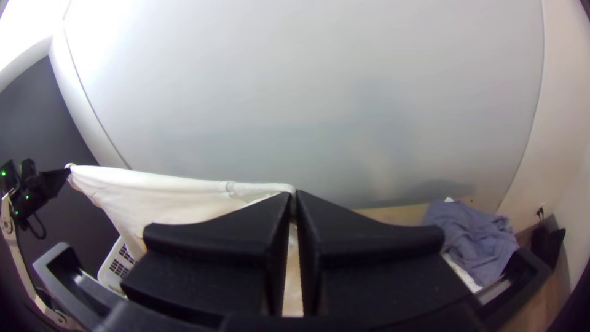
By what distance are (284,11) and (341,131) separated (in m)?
0.325

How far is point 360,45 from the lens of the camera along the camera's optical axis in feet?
1.331

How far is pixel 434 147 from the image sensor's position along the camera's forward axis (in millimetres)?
515

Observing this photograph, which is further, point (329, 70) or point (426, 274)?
point (329, 70)

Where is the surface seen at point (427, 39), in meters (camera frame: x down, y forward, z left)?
(-0.225, 0.362, -0.292)

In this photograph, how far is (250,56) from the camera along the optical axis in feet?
1.504

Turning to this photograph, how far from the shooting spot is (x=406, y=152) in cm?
54.0

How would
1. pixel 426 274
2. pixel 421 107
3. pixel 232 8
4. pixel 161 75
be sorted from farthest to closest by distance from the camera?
pixel 161 75, pixel 421 107, pixel 232 8, pixel 426 274

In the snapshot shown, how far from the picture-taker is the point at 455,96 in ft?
1.374

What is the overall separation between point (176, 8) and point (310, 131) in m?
0.479

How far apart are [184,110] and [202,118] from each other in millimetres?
66

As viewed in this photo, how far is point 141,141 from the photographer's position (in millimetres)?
698

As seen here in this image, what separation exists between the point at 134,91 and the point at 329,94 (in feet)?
2.091

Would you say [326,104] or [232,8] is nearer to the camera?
[232,8]

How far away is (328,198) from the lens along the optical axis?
687 mm

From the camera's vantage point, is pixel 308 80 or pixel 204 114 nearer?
pixel 308 80

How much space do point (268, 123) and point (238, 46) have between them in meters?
0.217

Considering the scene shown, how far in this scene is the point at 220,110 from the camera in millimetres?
559

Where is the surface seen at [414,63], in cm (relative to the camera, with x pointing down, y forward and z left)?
(-17.7, 40.2, -27.0)

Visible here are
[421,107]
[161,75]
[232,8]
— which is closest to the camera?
[232,8]

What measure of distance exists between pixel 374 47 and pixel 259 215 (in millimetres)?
446

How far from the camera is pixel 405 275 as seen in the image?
0.033 m

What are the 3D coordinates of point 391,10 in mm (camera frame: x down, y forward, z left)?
(-273, 345, -199)
